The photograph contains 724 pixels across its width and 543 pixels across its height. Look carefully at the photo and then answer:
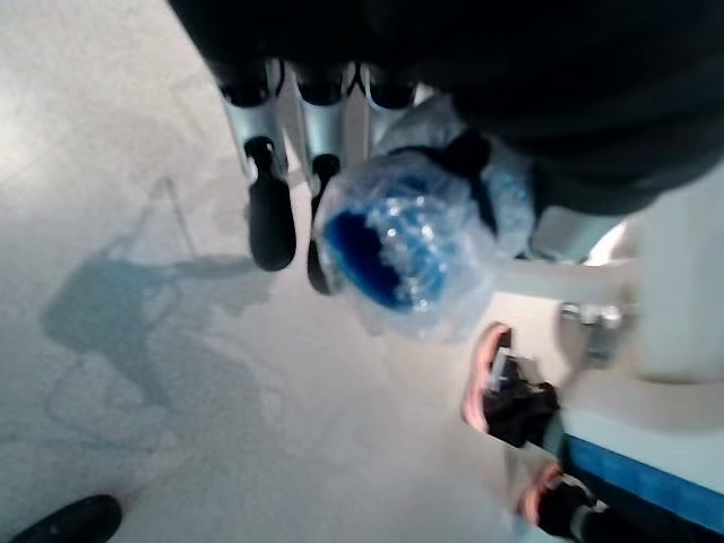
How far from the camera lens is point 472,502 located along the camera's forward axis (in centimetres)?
89.9

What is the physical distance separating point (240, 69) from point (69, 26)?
49.5 cm

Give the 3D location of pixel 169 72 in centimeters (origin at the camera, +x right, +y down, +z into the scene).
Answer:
(-26.1, -28.4, 46.4)

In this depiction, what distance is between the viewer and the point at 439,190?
10.1cm

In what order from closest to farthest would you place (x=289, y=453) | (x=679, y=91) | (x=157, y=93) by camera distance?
(x=679, y=91) → (x=157, y=93) → (x=289, y=453)

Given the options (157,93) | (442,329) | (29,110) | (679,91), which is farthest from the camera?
(157,93)

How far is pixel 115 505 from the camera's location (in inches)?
16.99

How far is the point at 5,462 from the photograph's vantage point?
1.235 ft

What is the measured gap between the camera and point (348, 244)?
0.100 meters

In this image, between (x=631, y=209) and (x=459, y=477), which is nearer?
(x=631, y=209)

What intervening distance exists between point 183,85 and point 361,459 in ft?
2.181

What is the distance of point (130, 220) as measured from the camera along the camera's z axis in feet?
1.469

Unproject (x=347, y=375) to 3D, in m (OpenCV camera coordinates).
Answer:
(-0.040, 0.154, 0.650)

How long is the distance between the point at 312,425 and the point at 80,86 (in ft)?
1.836

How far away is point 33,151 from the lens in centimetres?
39.3

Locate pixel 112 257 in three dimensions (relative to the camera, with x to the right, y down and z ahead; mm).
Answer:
(-316, -41, 439)

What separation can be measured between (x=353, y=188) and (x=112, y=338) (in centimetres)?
46.6

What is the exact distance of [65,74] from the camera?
15.97 inches

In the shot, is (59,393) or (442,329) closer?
(442,329)

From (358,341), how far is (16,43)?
0.590 metres

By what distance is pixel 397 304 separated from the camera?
100 millimetres

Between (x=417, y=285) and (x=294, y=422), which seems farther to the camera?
(x=294, y=422)

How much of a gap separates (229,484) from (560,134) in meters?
0.596
